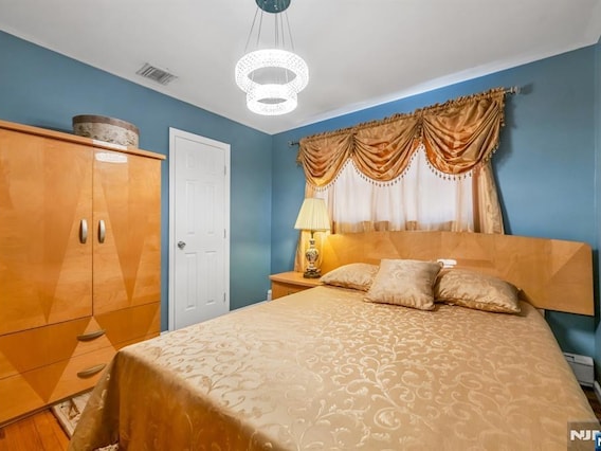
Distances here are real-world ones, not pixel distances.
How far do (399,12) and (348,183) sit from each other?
1.63 meters

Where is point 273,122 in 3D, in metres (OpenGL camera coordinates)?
(-0.35, 1.34, -3.55)

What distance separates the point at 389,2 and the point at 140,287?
2659 millimetres

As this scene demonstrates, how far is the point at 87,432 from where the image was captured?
115cm

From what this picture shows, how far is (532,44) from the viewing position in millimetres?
2038

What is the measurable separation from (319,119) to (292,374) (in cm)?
305

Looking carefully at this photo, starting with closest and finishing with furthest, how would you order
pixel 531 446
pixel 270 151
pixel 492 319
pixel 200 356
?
pixel 531 446, pixel 200 356, pixel 492 319, pixel 270 151

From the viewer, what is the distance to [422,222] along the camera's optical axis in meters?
2.61

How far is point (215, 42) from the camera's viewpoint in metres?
2.01

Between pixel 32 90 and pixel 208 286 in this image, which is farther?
pixel 208 286

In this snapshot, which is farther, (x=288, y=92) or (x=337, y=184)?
(x=337, y=184)

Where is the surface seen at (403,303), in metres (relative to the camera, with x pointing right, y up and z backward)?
(0.70, -0.53, -1.86)

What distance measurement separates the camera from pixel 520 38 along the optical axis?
1976 mm

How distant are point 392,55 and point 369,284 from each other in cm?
185

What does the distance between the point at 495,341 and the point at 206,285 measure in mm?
2733

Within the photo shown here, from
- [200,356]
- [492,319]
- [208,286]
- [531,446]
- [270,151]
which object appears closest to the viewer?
[531,446]

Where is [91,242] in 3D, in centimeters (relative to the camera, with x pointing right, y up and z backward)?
(-149, -13, -191)

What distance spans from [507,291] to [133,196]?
9.15 feet

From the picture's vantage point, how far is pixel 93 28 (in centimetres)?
189

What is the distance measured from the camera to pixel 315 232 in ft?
10.7

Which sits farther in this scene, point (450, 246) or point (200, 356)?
point (450, 246)

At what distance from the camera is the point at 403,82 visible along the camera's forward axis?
2553mm

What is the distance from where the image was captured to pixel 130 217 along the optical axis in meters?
2.13
